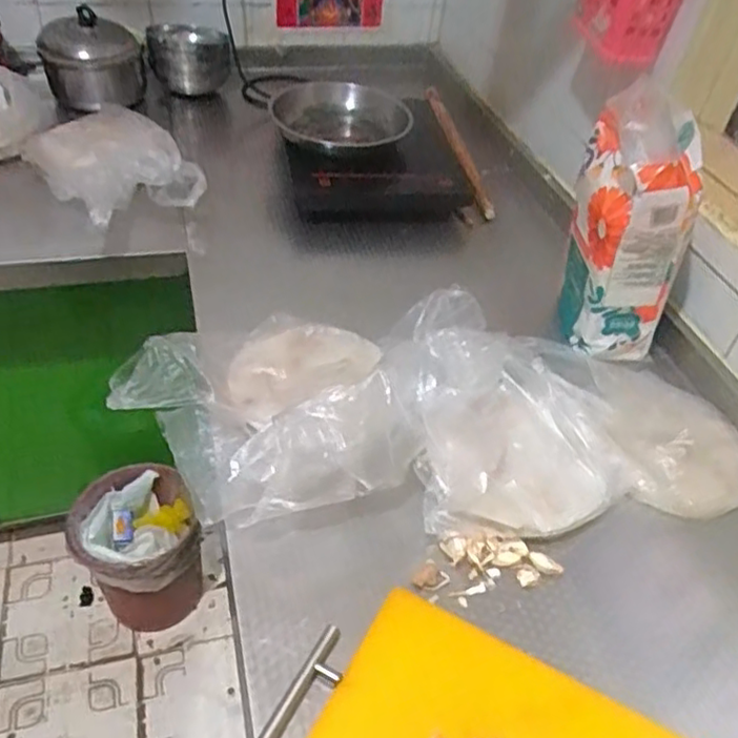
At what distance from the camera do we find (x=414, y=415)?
65.6cm

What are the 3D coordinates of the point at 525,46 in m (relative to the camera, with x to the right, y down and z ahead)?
(0.268, -0.553, 1.187)

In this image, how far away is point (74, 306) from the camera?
1.023 m

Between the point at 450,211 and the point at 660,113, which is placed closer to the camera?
the point at 660,113

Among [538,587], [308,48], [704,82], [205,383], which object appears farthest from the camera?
[308,48]

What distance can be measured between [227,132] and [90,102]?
0.240m

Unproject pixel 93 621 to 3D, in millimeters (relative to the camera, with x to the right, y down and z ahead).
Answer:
(-527, 483, 1321)

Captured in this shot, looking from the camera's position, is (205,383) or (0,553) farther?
(0,553)

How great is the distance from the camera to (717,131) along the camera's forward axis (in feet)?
2.617

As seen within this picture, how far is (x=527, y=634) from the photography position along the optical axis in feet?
1.948

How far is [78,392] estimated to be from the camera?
1.201 m

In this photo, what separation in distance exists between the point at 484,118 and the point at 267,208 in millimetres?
426

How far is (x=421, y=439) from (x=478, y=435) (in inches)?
2.14

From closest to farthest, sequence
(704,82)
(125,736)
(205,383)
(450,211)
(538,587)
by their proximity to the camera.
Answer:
(538,587), (205,383), (704,82), (450,211), (125,736)

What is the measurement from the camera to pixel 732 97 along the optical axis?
771 mm

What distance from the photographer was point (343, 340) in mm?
820

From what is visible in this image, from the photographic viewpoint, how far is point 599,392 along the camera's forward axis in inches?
29.50

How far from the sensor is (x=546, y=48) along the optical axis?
115.8 cm

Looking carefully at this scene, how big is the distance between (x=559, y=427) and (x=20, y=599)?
1159 millimetres

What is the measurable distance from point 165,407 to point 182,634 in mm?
804

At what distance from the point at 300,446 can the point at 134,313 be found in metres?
0.572

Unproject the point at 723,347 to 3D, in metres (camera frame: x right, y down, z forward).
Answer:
(0.415, -0.025, 0.809)

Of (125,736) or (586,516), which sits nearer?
(586,516)
